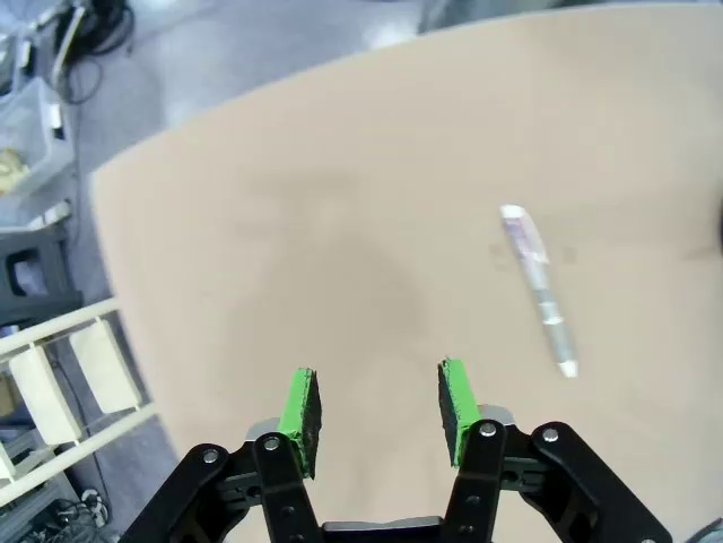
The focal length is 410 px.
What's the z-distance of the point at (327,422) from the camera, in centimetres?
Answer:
Its depth is about 31.8 centimetres.
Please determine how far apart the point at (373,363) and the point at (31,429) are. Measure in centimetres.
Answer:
Around 181.6 centimetres, point to point.
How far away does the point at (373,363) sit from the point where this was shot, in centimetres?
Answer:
Maybe 30.5 centimetres.
